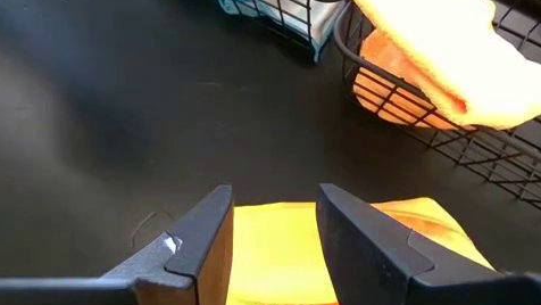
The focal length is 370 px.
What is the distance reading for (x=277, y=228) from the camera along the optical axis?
1.018 ft

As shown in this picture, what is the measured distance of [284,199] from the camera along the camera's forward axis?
339mm

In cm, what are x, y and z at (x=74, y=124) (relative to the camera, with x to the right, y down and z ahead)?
(-19.8, -2.8, 36.2)

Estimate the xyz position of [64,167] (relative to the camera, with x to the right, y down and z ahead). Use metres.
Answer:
(-0.202, 0.015, 0.350)

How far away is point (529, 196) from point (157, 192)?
332 millimetres

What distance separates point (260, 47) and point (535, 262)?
1.023ft

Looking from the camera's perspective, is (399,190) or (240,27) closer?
(399,190)

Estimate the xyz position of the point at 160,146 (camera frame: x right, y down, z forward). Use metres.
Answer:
(-0.107, -0.006, 0.355)

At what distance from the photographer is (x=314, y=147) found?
35.2cm

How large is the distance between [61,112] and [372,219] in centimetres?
37.3

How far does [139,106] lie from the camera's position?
0.366m

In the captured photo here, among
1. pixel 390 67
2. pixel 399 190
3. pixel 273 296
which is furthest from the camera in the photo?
pixel 399 190

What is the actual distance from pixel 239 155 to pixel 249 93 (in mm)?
64

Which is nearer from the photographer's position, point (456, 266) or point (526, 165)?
point (456, 266)

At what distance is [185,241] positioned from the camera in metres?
0.069

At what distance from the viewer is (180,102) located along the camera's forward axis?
0.366 m

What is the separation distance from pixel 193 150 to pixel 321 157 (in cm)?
12.0

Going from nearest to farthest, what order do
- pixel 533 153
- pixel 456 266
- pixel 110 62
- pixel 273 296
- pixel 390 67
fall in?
1. pixel 456 266
2. pixel 533 153
3. pixel 390 67
4. pixel 273 296
5. pixel 110 62

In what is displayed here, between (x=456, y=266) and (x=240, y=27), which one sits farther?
(x=240, y=27)

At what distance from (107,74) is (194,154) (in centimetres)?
13.1

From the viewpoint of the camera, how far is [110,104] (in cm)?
36.8

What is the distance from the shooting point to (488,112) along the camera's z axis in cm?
20.3

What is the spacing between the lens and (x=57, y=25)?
1.298 ft
